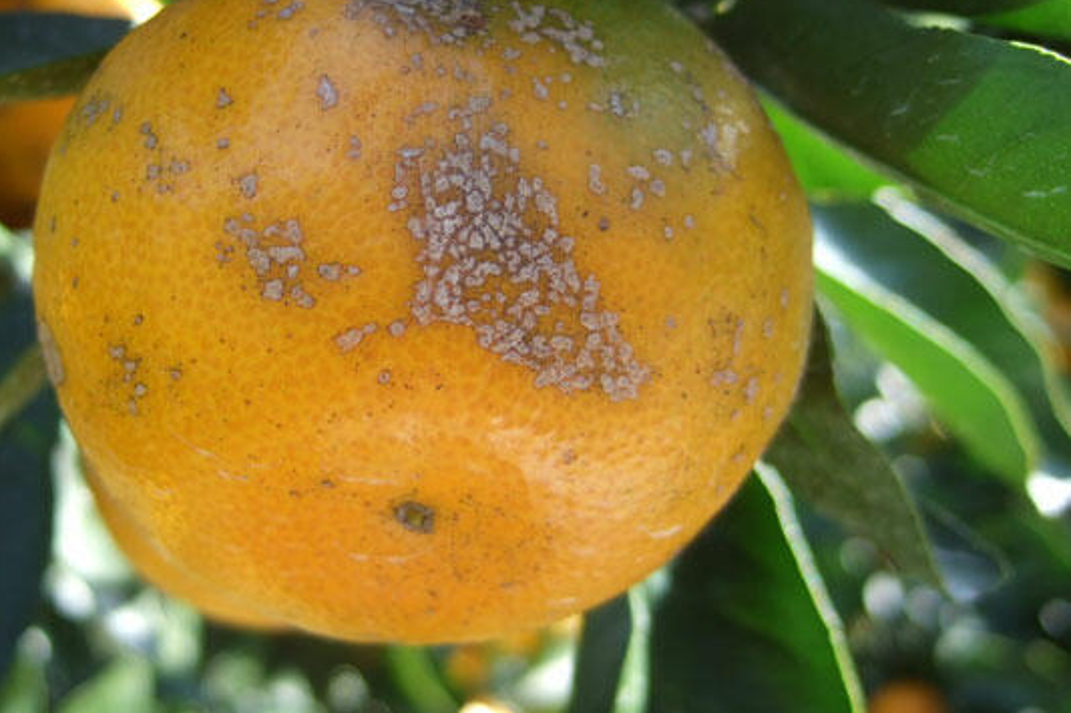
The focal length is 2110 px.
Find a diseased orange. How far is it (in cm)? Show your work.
Pixel: (420, 288)
Edges: (41, 300), (806, 276)
Size in pixels = √((806 − 41)² + (300 − 276)²) = 765 px
Physical size ≈ 6.8 cm
Depth = focal length × physical size ÷ size in pixels = 2110 × 6.8 ÷ 765 = 18.8 cm
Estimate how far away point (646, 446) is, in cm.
18.7
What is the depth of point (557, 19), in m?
0.20
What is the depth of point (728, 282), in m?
0.19
